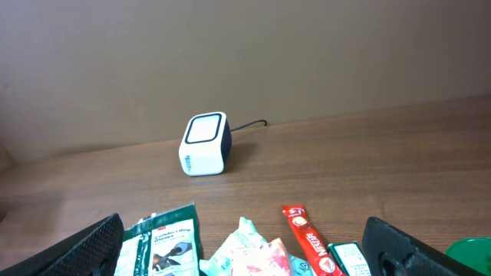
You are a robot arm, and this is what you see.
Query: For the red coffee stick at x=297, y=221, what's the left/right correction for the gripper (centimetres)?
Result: The off-center distance of the red coffee stick at x=297, y=221 from the gripper centerline is 6.5 centimetres to the right.
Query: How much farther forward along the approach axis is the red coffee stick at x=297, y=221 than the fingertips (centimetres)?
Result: Looking down the gripper's axis, the fingertips are behind the red coffee stick at x=297, y=221 by 16.2 centimetres.
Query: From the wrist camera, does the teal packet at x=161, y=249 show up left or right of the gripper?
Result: Relative to the gripper, the teal packet at x=161, y=249 is on the left.
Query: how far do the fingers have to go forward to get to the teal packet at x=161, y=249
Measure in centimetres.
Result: Only counting the approach direction, the teal packet at x=161, y=249 is forward of the fingertip plane by 16.1 centimetres.
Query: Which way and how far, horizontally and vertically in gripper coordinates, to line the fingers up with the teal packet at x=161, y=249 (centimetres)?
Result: The alignment correction needed for the teal packet at x=161, y=249 in the tool frame is 10.8 centimetres to the left and 19.6 centimetres down.
